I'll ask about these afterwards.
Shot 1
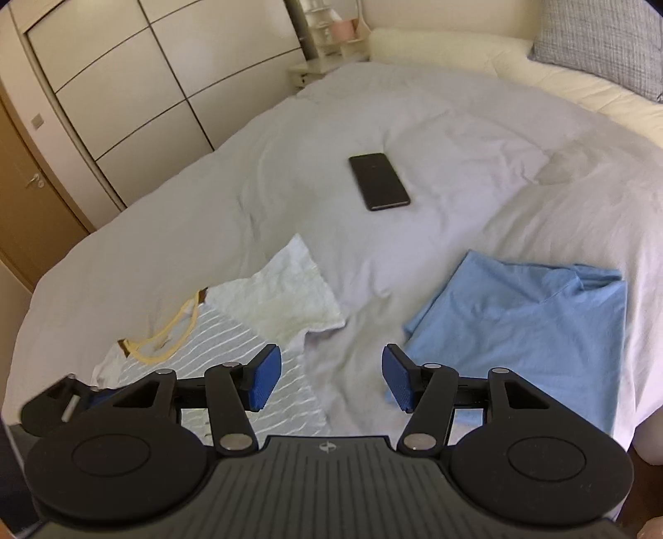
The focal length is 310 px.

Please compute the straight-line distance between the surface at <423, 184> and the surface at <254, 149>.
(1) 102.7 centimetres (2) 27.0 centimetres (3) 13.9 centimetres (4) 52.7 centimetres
(4)
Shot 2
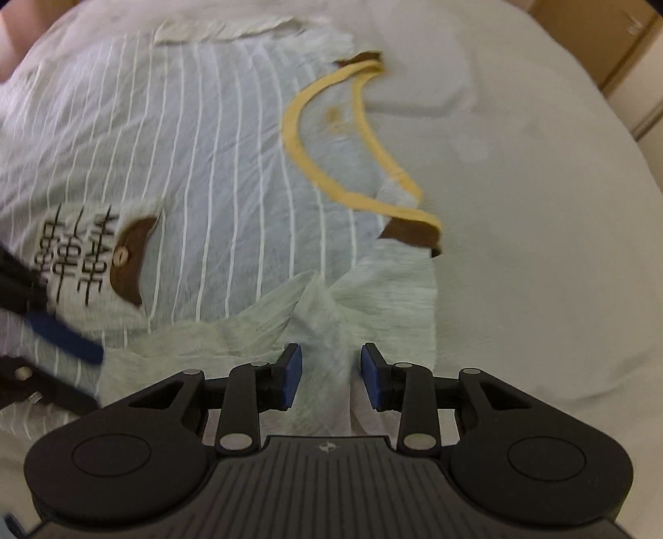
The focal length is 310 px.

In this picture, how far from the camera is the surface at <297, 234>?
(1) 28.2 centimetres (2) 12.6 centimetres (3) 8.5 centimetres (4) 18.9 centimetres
(4)
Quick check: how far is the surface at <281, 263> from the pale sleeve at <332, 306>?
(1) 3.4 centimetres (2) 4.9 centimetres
(2)
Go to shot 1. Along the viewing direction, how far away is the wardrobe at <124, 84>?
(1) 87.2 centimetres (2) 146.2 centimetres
(2)
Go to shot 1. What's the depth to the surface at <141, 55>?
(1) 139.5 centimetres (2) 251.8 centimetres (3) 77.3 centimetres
(1)
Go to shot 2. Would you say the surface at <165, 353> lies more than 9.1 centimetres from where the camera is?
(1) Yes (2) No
(1)
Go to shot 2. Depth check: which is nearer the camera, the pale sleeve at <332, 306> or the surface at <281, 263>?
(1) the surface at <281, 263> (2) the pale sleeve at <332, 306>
(2)
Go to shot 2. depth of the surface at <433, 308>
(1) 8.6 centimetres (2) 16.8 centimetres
(2)
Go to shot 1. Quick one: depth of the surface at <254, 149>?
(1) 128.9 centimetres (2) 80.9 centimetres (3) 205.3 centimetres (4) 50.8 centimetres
(2)
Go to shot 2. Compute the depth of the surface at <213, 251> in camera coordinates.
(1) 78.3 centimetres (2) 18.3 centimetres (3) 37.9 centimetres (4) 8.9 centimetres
(2)
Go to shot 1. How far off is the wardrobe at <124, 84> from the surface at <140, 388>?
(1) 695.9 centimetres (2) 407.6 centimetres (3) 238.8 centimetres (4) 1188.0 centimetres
(3)
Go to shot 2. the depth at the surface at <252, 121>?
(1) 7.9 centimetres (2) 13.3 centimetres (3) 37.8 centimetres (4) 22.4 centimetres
(4)
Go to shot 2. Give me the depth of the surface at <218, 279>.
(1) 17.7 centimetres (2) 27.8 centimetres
(1)
